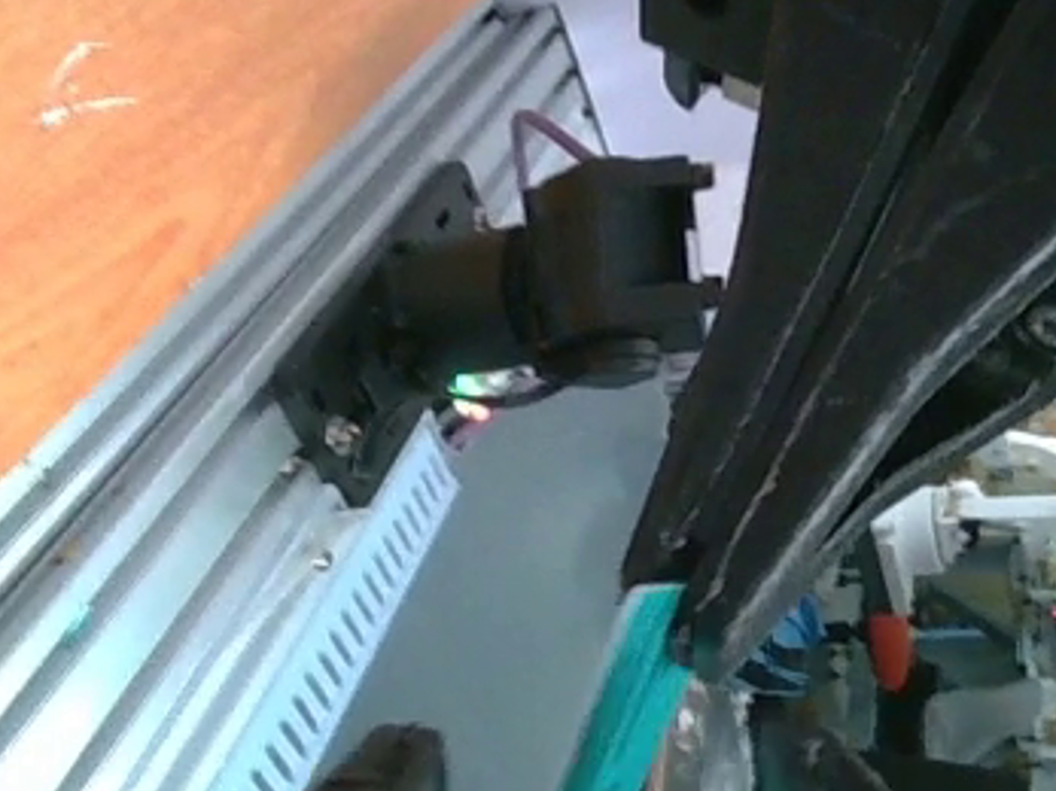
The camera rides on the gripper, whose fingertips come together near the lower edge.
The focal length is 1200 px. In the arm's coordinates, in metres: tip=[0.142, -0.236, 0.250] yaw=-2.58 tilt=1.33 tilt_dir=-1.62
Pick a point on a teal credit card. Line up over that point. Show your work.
Teal credit card: at (640, 701)
Where the gripper would land: left of the picture
Gap right in the picture ≈ 0.008 m
Gap up in the picture ≈ 0.008 m
Picture right, in the arm's axes = (cos(yaw), sin(yaw)) = (cos(-2.58), sin(-2.58)) = (-0.846, -0.533)
Picture up, in the arm's axes = (-sin(yaw), cos(yaw)) = (0.533, -0.846)
Move = gap right * picture right + gap up * picture up = 0.008 * (-0.846, -0.533) + 0.008 * (0.533, -0.846) = (-0.003, -0.011) m
Goal = tip + move = (0.142, -0.236) + (-0.003, -0.011) = (0.139, -0.247) m
Distance to move = sqrt((-0.003)^2 + (-0.011)^2) = 0.011 m
Already lined up (within 0.02 m)? 0.011 < 0.02, so yes
